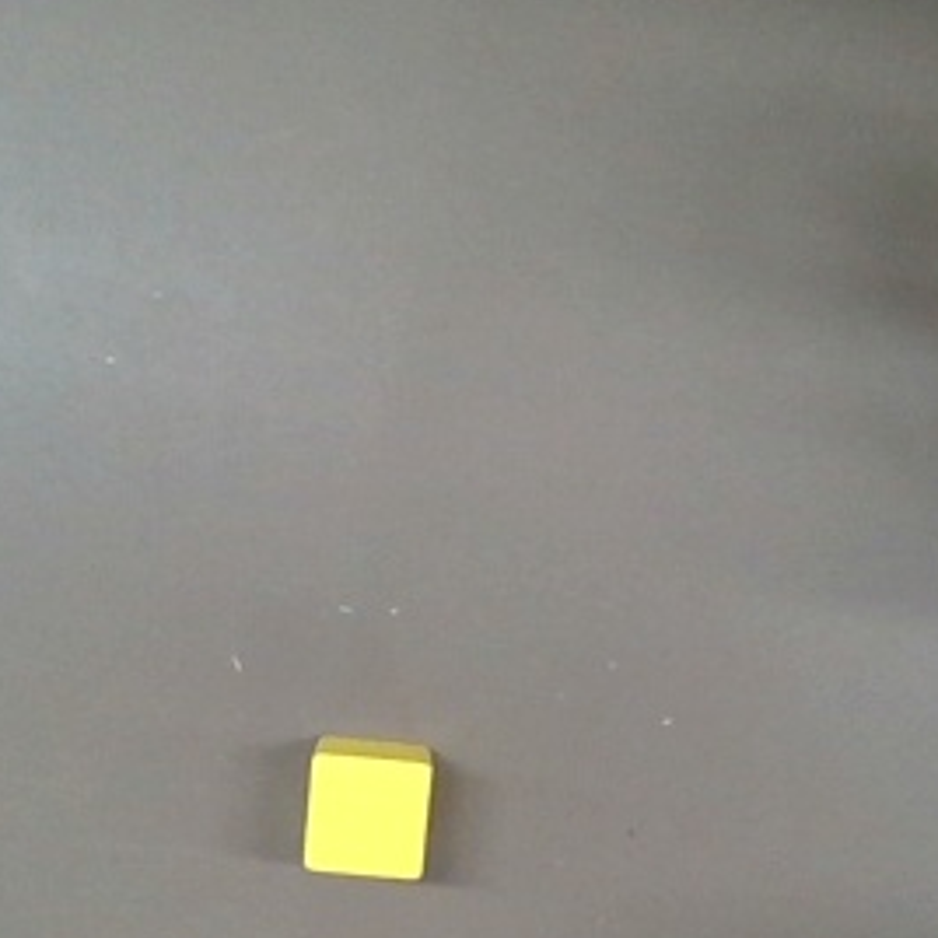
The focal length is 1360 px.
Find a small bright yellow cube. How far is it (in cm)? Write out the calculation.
Position in the image: (365, 785)
Edge pixels: (362, 876), (374, 740)
Apparent size = sqrt((374 - 362)^2 + (876 - 740)^2) = 137 px
True size: about 5.7 cm
Depth = focal length * true size / apparent size = 1360 * 5.7 / 137 = 56.6 cm
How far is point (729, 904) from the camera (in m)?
0.612
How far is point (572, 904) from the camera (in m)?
0.613
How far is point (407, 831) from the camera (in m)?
0.560
